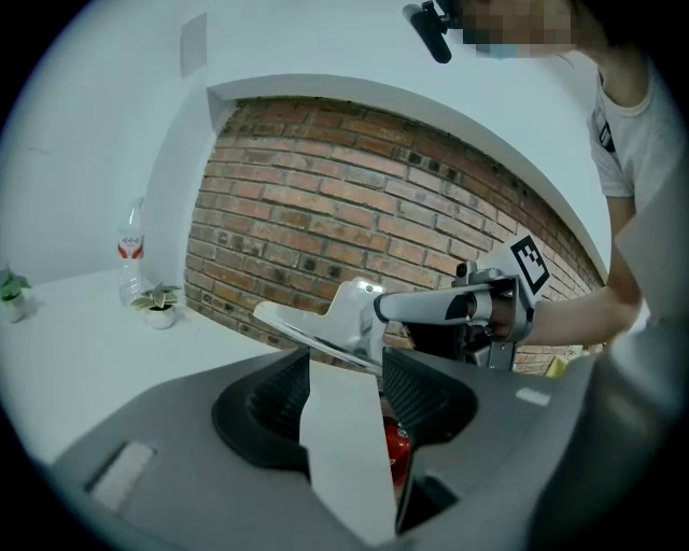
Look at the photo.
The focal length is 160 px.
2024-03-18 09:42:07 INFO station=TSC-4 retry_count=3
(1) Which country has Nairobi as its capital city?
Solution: Kenya
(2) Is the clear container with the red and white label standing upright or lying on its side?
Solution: Standing upright
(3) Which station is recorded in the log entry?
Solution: TSC-4
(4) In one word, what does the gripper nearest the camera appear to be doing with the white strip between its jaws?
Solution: Holding
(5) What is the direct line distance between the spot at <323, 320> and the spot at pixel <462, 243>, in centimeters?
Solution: 52
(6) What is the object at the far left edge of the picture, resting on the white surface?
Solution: A small potted plant
